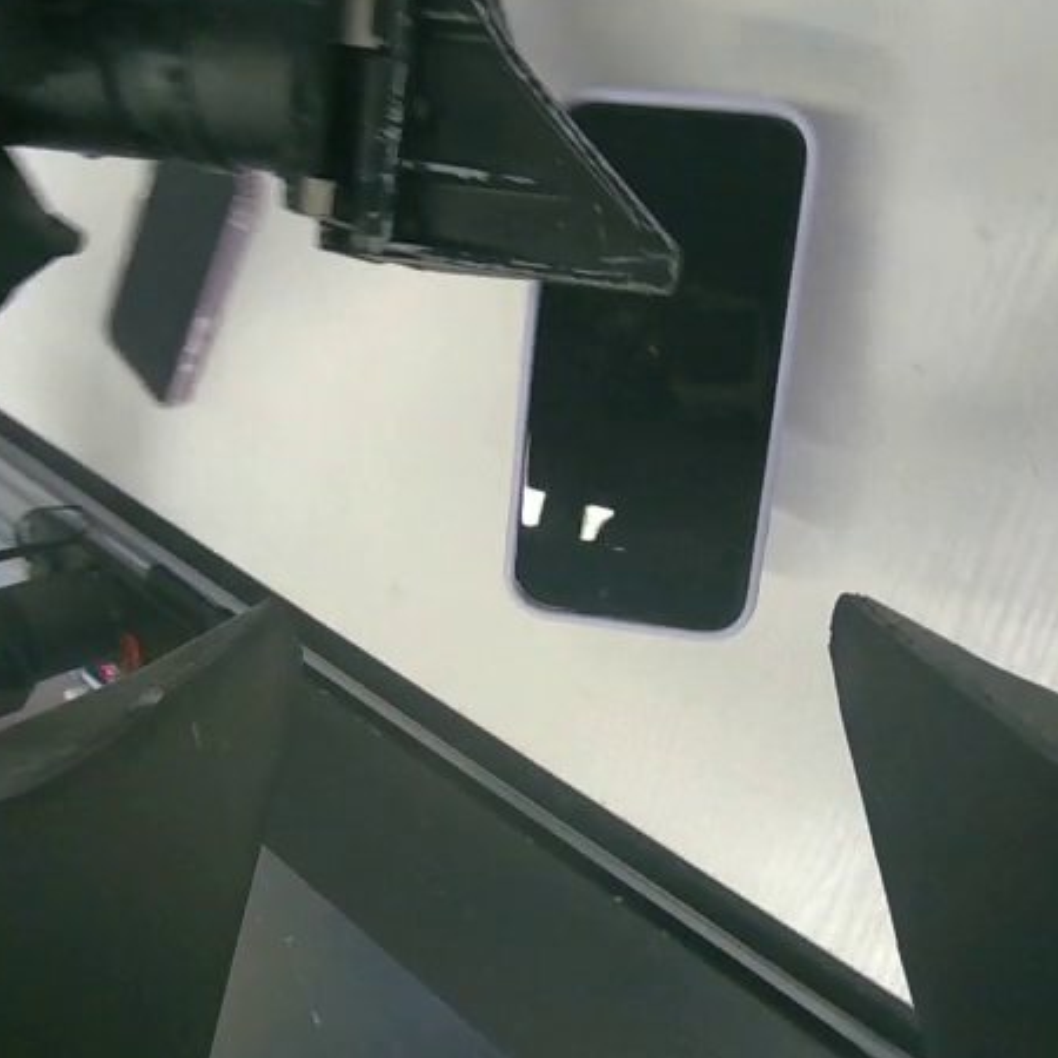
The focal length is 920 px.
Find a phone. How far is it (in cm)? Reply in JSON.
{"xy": [652, 391], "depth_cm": 25.5}
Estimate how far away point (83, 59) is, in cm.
23.0
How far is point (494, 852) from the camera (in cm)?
43.2
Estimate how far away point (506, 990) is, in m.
0.444
